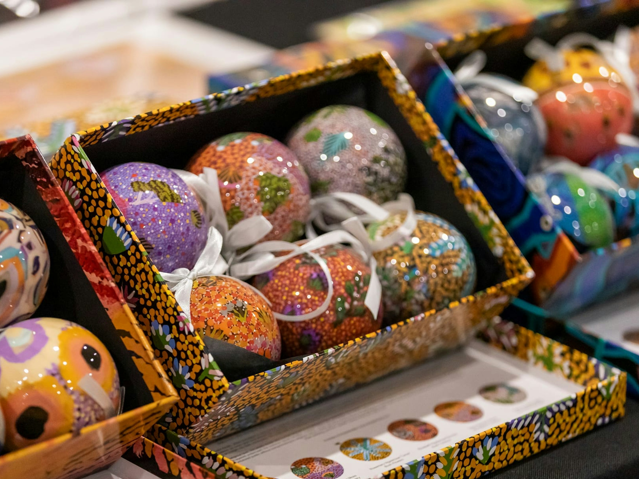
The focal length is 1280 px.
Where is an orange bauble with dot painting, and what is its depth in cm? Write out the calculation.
Location: (313, 292)
Edge pixels: (271, 303), (365, 295)
Size in the image = √((365 − 271)² + (303 − 295)²) = 94 px
Actual size ≈ 5.7 cm
Distance from the camera = focal length × actual size / size in the image = 1280 × 5.7 / 94 = 77.6 cm
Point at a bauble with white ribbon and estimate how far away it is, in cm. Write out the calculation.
Location: (407, 253)
Edge pixels: (329, 194), (462, 297)
Size in the image = √((462 − 329)² + (297 − 194)²) = 168 px
Actual size ≈ 10.6 cm
Distance from the camera = focal length × actual size / size in the image = 1280 × 10.6 / 168 = 80.8 cm
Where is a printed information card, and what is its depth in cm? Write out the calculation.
Location: (393, 418)
Edge pixels: (211, 448), (579, 386)
Size in the image = √((579 − 211)² + (448 − 386)²) = 373 px
Actual size ≈ 23.2 cm
Distance from the camera = focal length × actual size / size in the image = 1280 × 23.2 / 373 = 79.6 cm
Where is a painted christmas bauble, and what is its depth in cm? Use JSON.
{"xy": [47, 378], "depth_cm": 66.6}
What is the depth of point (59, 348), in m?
0.676
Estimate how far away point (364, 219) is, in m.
0.833
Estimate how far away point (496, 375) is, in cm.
85.0
